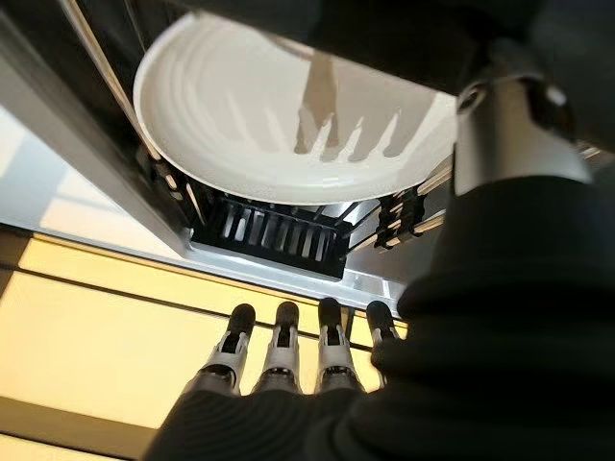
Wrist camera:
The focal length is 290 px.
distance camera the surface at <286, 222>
39.0 centimeters.
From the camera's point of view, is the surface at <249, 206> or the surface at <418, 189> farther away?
The surface at <249, 206>.
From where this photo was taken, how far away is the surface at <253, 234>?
38.2 centimeters.
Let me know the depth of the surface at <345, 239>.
39.6 centimeters.
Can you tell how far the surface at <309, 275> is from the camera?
39.4 centimeters.
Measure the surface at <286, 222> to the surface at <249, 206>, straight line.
5.3 centimeters.
